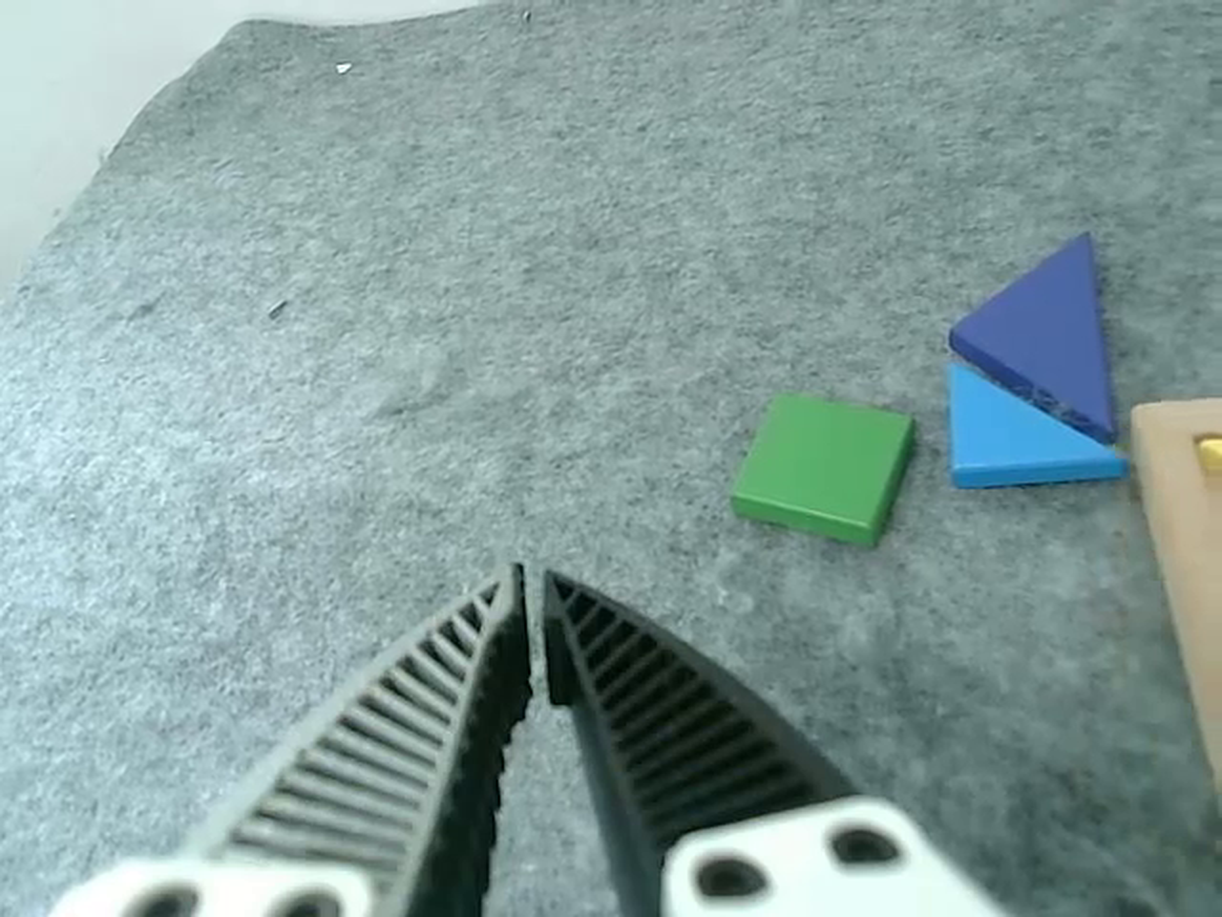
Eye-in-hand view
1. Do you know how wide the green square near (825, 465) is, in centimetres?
3.5 cm
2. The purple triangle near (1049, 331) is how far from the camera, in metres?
0.215 m
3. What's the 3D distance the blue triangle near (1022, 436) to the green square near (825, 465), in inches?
1.8 in
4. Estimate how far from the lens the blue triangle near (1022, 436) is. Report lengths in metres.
0.201 m
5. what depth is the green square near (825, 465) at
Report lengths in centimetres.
20.5 cm
